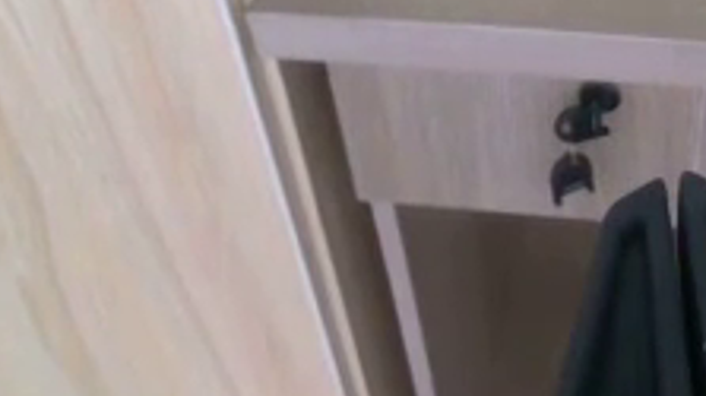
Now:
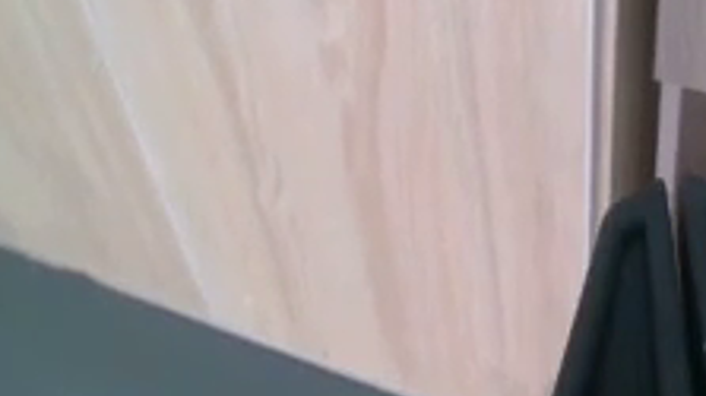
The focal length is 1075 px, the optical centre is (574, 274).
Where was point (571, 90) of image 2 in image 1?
[271, 226]
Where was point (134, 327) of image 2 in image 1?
out of view
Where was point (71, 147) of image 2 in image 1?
out of view
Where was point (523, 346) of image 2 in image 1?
out of view
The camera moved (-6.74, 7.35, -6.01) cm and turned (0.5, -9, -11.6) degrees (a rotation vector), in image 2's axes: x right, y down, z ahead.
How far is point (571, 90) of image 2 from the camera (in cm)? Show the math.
Match in image 1: (271, 226)
Lens distortion: small
Corrected for the turn = (271, 226) rotated by (-0.5, 9, 11.6) degrees = (460, 195)
Disparity in x = 460 - 571 = -111 px
Pixels from centre = 460 - 574 = -114 px
Depth = (focal length * move right - pixels from centre * move ahead) / disparity = (1075 * (-6.74) - (-114) * (-6.01)) / (-111) = (-7245.5 - 685.14) / (-111) = -7930.64 / (-111) = 71.4 cm
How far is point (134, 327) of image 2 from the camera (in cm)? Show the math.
Match in image 1: out of view, so can't triangulate
Estimated depth ~ 116.0 cm
